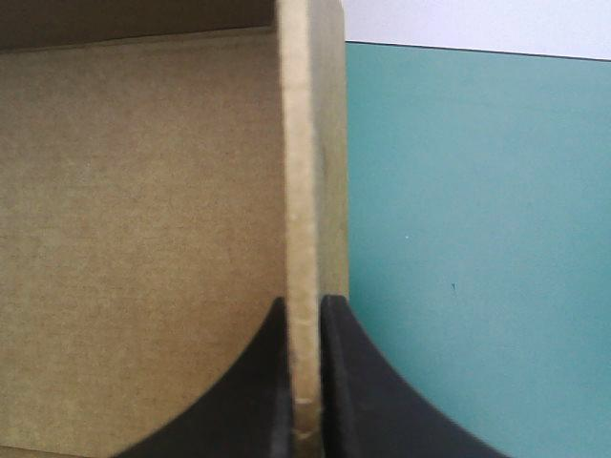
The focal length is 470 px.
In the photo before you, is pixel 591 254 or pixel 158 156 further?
pixel 591 254

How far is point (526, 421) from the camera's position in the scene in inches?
12.67

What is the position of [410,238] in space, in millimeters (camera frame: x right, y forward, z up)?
(85, 381, -25)

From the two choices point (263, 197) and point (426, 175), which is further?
point (426, 175)

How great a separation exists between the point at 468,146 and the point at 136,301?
0.312 m

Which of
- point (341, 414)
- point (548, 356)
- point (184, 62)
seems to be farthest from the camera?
point (548, 356)

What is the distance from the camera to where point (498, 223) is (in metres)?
0.372

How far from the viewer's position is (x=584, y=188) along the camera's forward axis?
36.9 cm

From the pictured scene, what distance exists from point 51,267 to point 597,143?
391 millimetres

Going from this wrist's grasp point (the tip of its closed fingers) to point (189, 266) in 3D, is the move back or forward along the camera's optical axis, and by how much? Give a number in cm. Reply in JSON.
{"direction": "forward", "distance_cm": 4.8}

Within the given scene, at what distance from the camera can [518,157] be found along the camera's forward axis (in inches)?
15.22

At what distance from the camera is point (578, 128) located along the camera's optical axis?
1.265 ft

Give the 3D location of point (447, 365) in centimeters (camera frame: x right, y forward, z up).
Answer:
(10.3, 34.3, -11.5)

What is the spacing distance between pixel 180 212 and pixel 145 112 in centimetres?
3.8

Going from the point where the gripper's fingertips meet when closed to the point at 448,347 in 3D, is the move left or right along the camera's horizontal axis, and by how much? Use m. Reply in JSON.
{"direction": "right", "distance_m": 0.104}

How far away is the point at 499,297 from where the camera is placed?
0.353 metres

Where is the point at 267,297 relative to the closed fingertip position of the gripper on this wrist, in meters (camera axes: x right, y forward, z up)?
(-0.015, 0.050, -0.001)

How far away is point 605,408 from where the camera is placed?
0.316 m

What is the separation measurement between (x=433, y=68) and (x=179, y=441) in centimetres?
41.8

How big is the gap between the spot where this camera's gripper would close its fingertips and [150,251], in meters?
0.078

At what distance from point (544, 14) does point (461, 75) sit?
0.090 meters

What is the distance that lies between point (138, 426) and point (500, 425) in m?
0.252

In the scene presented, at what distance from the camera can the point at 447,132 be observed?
406 mm

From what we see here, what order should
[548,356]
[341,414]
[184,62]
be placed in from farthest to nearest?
[548,356] → [184,62] → [341,414]

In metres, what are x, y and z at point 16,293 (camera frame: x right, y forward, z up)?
(-0.109, 0.180, -0.033)

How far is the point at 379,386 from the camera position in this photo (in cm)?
7.9

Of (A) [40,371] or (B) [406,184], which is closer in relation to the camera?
(A) [40,371]
